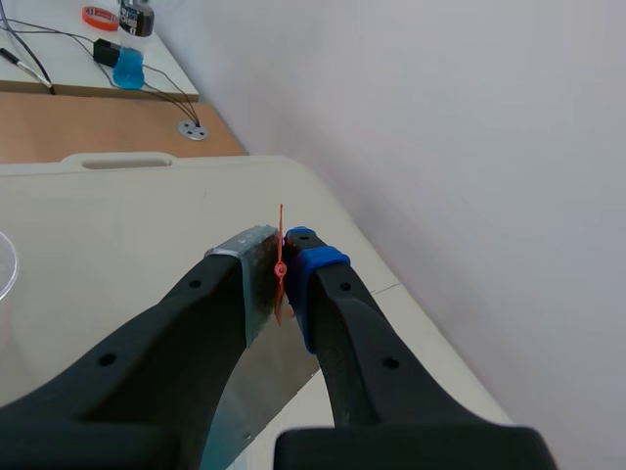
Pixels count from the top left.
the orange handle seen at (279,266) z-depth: 12 cm
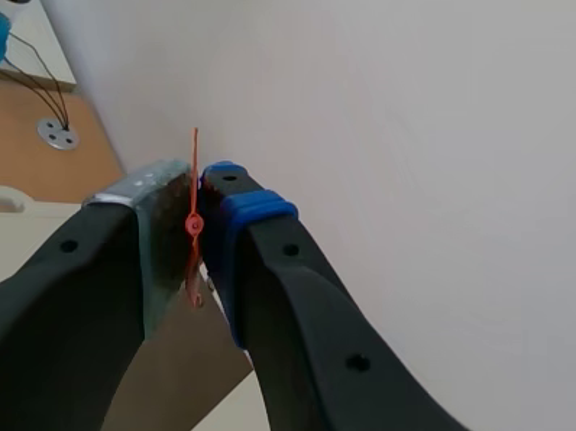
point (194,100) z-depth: 86 cm
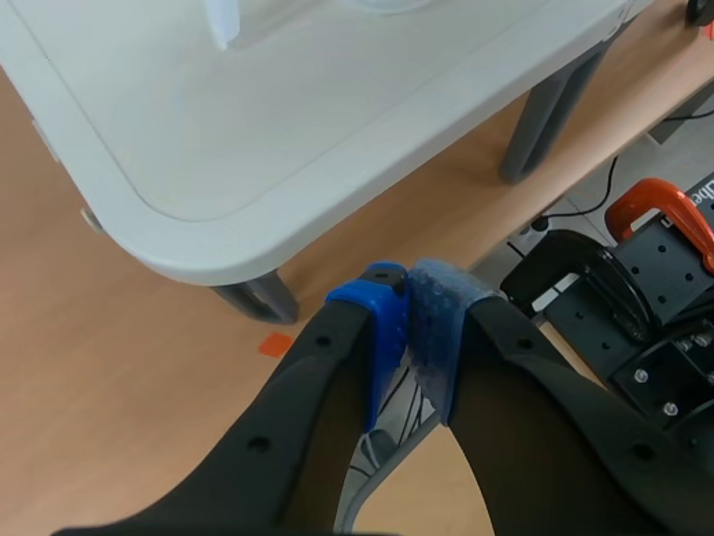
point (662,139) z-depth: 132 cm
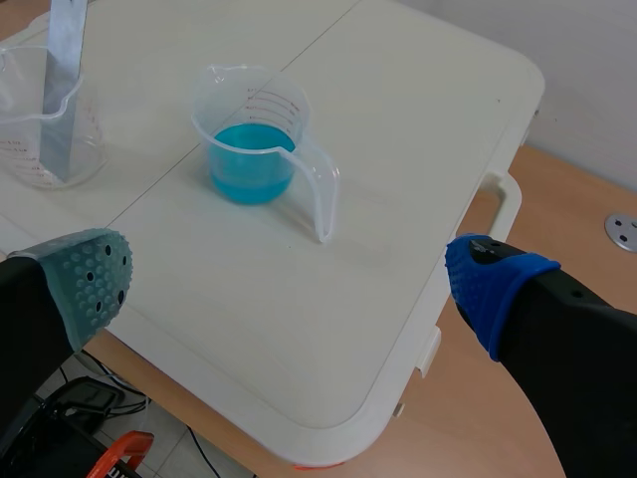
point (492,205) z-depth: 41 cm
